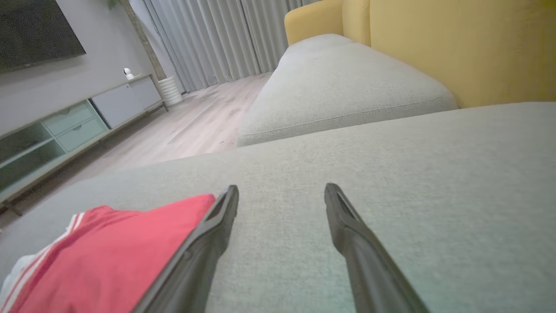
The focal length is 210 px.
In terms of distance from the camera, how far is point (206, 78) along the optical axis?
363.7 cm

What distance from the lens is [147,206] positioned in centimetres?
28.9

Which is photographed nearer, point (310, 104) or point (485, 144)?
point (485, 144)

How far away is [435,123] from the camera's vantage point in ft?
0.973

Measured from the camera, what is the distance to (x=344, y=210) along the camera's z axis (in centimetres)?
8.9

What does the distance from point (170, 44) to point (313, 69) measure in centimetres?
360.2

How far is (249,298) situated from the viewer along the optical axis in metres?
0.155

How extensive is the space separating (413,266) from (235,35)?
381.9 centimetres

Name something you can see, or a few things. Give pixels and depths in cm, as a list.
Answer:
- garment (109,260): 17.1 cm

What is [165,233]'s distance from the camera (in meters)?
0.186

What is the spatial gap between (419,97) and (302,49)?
1.284 meters

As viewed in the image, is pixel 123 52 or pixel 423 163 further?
pixel 123 52

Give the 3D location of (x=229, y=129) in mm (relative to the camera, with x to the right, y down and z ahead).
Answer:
(-372, -336, 1631)

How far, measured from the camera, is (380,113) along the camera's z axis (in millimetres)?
479

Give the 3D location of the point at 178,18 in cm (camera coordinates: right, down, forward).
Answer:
(-151.0, -235.5, 316.9)

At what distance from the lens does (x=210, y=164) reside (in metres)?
0.355

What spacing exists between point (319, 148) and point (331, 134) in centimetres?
5.4

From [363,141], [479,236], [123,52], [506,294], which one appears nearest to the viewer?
[506,294]
